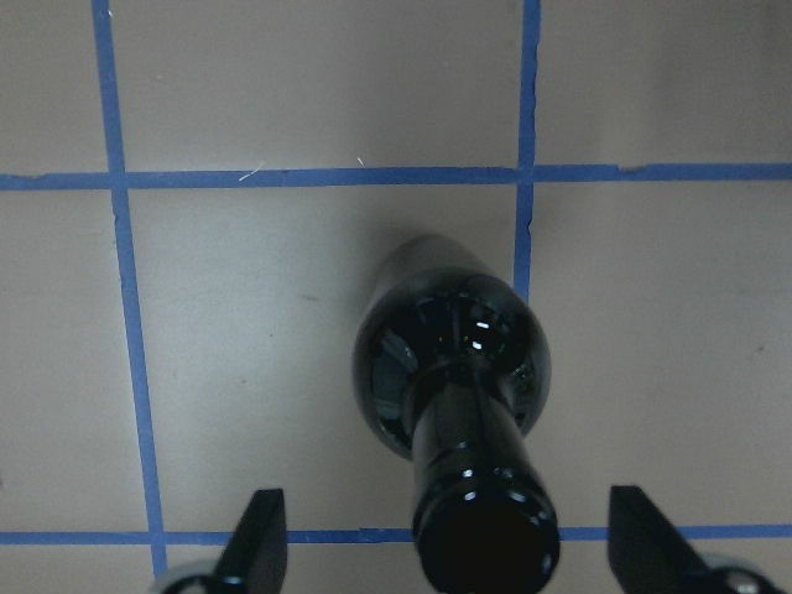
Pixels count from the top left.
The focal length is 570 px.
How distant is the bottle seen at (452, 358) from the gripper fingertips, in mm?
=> About 44 mm.
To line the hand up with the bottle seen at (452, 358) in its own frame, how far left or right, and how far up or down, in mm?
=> 4 mm right, 36 mm up.
